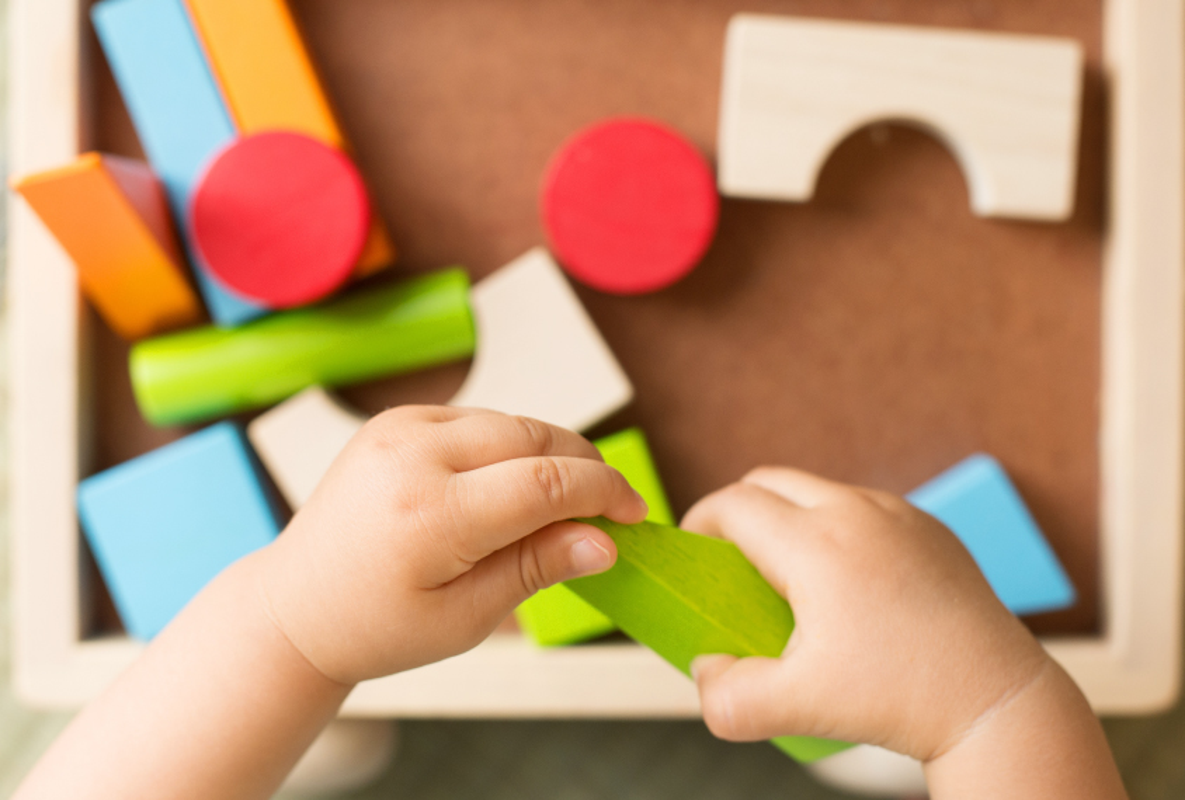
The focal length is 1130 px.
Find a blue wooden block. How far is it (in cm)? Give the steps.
Position in the image: (174, 524)
Edges: (110, 588), (250, 451)
Apparent size = sqrt((250 - 110)^2 + (588 - 451)^2) = 196 px
Real size ≈ 3.4 cm
Distance from the camera = focal length * real size / apparent size = 1130 * 3.4 / 196 = 19.6 cm
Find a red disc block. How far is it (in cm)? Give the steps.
Position in the image: (629, 207)
Edges: (552, 163), (706, 249)
Apparent size = sqrt((706 - 552)^2 + (249 - 163)^2) = 176 px
Real size ≈ 3.0 cm
Distance from the camera = focal length * real size / apparent size = 1130 * 3.0 / 176 = 19.3 cm
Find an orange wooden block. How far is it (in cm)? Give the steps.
Position in the image: (117, 242)
Edges: (66, 167), (176, 327)
Apparent size = sqrt((176 - 66)^2 + (327 - 167)^2) = 194 px
Real size ≈ 3.2 cm
Distance from the camera = focal length * real size / apparent size = 1130 * 3.2 / 194 = 18.6 cm
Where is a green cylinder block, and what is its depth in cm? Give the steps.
Position in the image: (305, 350)
Edges: (136, 389), (471, 310)
Apparent size = sqrt((471 - 136)^2 + (389 - 310)^2) = 344 px
Real size ≈ 5.9 cm
Distance from the camera = focal length * real size / apparent size = 1130 * 5.9 / 344 = 19.4 cm
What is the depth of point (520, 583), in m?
0.148
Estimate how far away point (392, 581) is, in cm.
14.3
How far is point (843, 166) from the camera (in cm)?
20.1
